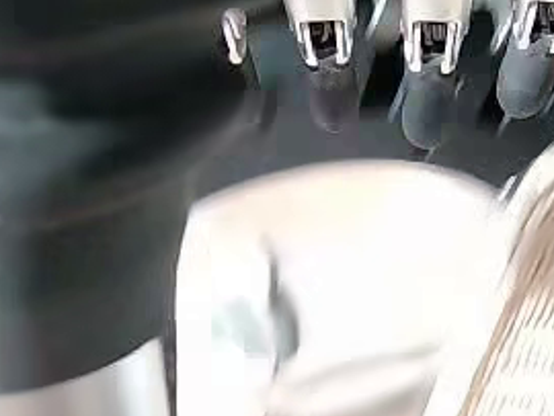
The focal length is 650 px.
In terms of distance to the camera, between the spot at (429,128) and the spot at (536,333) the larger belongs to the spot at (536,333).
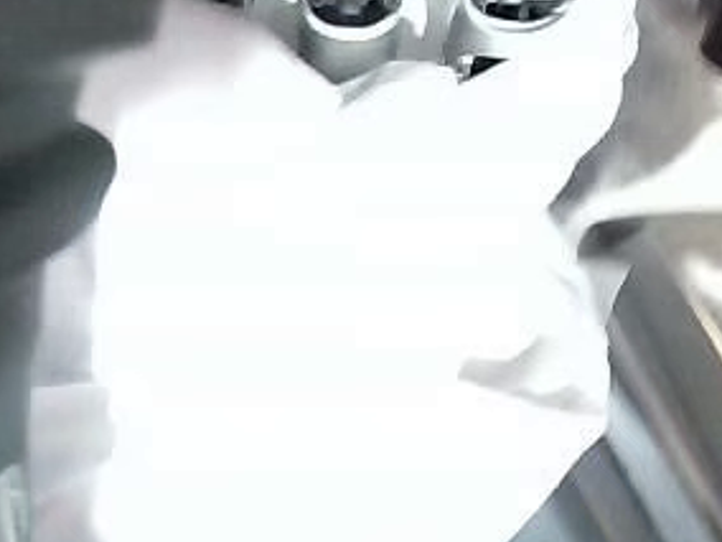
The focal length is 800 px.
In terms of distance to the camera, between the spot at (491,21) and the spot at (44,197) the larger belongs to the spot at (491,21).
